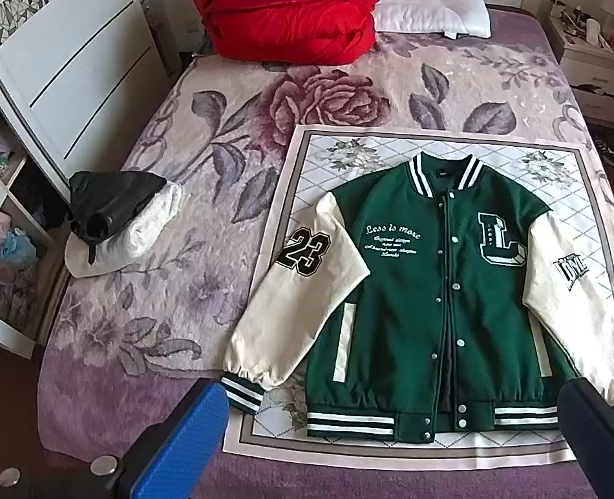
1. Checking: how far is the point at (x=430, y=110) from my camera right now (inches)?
41.3 in.
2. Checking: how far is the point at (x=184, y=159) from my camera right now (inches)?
42.9 in.
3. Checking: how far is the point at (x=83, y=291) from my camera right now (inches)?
35.3 in.
